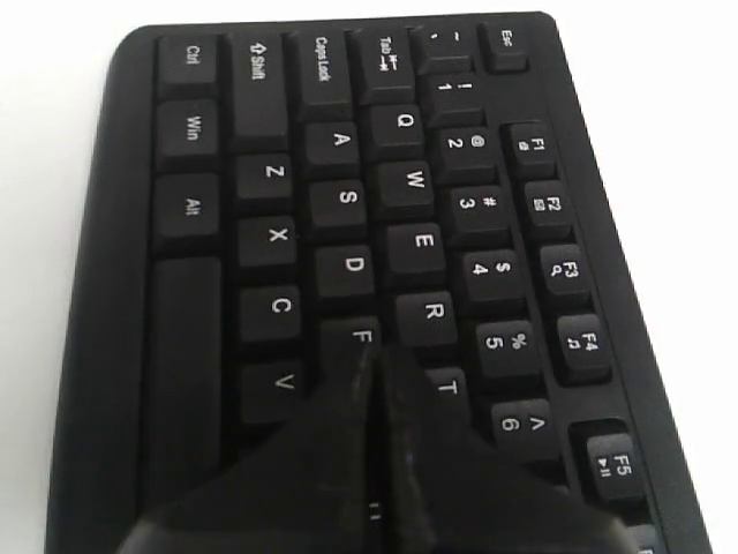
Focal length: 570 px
Operator: Which is the more faraway one, pixel (127, 434) or pixel (525, 92)?
Robot: Pixel (525, 92).
Operator: Report the depth value at pixel (717, 118). I need it in centimeters. A rough figure will do. Spell it out.
Robot: Nineteen centimetres.
Operator: Depth reading at pixel (125, 347) (centimeters)? A rough figure will do. Spell it out.
Robot: Thirteen centimetres.
Operator: Is pixel (271, 75) less than 40 centimetres from the camera?
Robot: Yep.
Operator: So how far away from us is pixel (542, 514) in this picture (centimeters)? A rough figure will do. Spell it out.
Robot: Six centimetres.
Operator: Report the point-to-point distance between pixel (127, 434) and pixel (525, 92). I need it in centimeters. A rough figure will do. Spell it out.
Robot: Fourteen centimetres.
Operator: What's the z-distance of pixel (608, 507) from the camera (centimeters)? A rough figure will do. Spell it out.
Robot: Thirteen centimetres.
Operator: Kindly provide the distance between pixel (717, 118) and pixel (271, 75). I need it in centimeters. A rough figure will do. Spell it out.
Robot: Fifteen centimetres.
